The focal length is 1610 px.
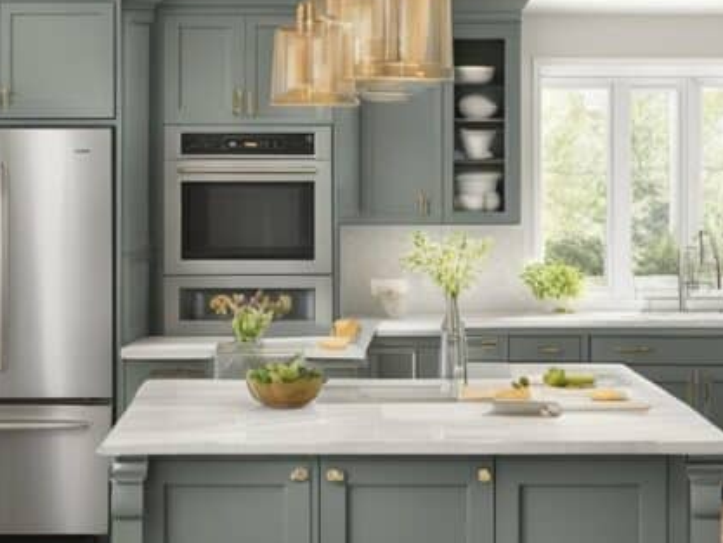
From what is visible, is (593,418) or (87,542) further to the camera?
(87,542)

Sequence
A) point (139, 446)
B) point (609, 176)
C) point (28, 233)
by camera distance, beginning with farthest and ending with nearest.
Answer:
point (609, 176) > point (28, 233) > point (139, 446)

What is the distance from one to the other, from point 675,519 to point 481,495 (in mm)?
474

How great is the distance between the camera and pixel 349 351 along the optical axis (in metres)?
6.63

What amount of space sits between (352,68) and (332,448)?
2.94 ft

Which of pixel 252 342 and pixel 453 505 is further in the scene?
pixel 252 342

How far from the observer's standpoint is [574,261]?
27.2ft

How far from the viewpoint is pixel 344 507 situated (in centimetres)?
393

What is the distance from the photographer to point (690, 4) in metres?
7.90

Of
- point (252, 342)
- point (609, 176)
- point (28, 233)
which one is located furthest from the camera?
point (609, 176)

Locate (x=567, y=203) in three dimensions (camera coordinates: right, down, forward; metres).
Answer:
(1.06, -0.35, 8.28)

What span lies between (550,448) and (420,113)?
385 cm

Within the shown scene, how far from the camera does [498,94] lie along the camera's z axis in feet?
25.2

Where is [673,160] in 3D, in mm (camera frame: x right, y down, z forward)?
(1602, -568, 8314)

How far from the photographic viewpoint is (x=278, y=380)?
4.27 m

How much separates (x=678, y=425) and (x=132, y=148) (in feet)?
11.5

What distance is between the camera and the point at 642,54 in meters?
8.19

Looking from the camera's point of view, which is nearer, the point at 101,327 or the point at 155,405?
the point at 155,405

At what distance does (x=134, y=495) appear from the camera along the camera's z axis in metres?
3.84

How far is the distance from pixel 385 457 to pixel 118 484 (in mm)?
650

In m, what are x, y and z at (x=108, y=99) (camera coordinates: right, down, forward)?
(-1.06, -0.72, 6.78)

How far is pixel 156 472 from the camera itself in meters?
3.91

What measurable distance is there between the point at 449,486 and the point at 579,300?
4.30 m
